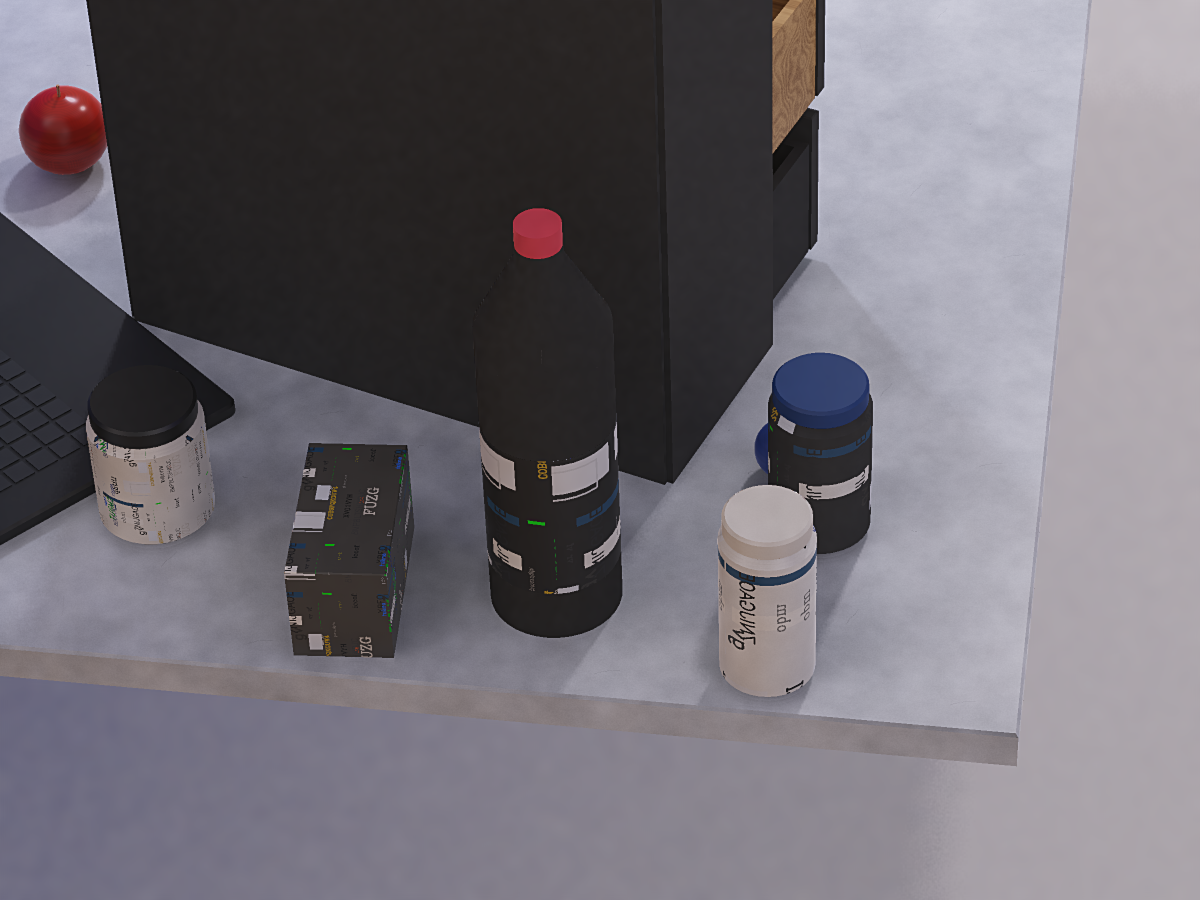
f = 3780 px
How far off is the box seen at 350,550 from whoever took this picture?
Around 245 cm.

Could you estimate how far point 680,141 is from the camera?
Looks like 243 cm.

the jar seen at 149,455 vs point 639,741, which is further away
The more distant is point 639,741.

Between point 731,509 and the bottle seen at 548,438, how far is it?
Estimated: 12 cm.

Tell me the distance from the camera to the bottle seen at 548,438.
237 cm, roughly.

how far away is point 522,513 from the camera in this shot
Around 242 cm.

